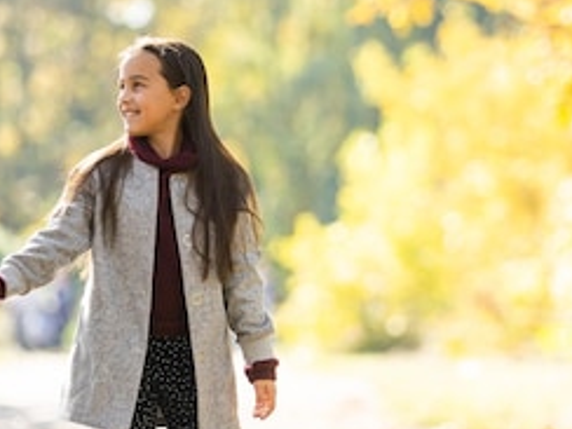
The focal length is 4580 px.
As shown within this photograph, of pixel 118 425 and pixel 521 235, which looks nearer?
pixel 118 425

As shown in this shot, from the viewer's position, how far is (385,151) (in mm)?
57609

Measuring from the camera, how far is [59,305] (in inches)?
2410

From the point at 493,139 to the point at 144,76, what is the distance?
37.8 m

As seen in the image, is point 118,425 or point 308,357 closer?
point 118,425

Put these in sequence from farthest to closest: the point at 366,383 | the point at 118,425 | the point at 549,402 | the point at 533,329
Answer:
1. the point at 533,329
2. the point at 366,383
3. the point at 549,402
4. the point at 118,425

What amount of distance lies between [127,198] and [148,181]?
0.08 m

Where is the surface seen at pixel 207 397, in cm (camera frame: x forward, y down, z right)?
(1240, 50, -21)

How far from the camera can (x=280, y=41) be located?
3077 inches

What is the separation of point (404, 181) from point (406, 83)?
5.58 feet

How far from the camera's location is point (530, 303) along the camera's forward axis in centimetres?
4926

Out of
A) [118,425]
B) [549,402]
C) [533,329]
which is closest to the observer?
[118,425]

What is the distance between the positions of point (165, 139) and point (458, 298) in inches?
1594

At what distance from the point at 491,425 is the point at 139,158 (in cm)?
1785

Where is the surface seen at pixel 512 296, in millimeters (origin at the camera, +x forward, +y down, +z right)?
(49112, 880, 2425)

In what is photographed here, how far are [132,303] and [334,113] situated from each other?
222ft

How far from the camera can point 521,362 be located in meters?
45.3

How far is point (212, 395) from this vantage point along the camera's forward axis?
40.7 ft

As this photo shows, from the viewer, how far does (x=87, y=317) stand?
1245 cm

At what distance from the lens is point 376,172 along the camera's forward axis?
57.3m

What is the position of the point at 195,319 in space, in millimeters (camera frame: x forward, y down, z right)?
(12414, 286, -245)

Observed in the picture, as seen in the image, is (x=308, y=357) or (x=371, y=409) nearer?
(x=371, y=409)

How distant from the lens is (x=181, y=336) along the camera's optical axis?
1250cm
